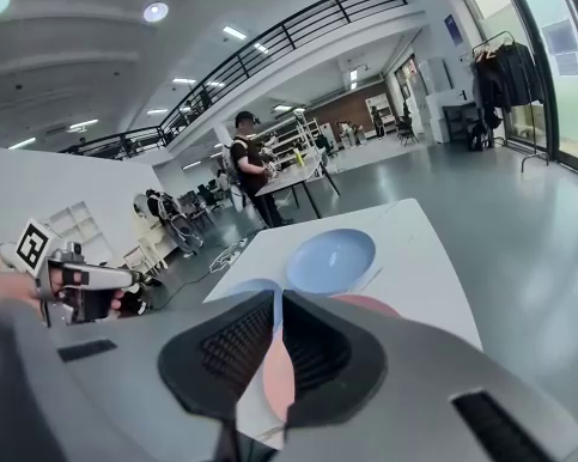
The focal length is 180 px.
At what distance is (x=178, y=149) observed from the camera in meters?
4.79

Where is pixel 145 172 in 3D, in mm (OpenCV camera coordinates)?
(-3235, -1213, 3249)

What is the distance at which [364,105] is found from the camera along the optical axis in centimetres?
457.4

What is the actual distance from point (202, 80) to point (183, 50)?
107.3 centimetres

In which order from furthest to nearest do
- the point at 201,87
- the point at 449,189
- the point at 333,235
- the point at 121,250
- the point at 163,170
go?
the point at 163,170, the point at 201,87, the point at 121,250, the point at 449,189, the point at 333,235

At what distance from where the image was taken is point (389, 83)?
4.05 m

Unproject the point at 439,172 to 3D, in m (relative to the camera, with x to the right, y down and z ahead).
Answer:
(2.142, -0.744, 2.055)

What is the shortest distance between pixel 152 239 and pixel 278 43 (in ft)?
16.01

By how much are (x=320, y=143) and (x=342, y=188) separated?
2.94 metres

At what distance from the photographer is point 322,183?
3.80 meters

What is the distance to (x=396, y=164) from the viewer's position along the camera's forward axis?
294.6cm

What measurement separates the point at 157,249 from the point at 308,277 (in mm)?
3778

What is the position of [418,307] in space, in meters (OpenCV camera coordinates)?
(0.242, 0.150, 0.297)

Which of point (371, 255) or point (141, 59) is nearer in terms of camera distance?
point (371, 255)

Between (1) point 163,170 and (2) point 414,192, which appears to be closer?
(2) point 414,192

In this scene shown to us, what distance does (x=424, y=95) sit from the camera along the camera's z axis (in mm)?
2694

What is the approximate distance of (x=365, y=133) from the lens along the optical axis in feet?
16.63

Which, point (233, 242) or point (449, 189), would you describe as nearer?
point (449, 189)

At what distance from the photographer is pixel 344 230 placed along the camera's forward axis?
0.56m

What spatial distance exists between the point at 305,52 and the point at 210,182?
5.28 meters

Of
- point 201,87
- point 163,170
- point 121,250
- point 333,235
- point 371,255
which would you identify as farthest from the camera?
point 163,170

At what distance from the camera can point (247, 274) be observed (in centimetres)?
63.3

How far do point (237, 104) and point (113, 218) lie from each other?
142.89 inches
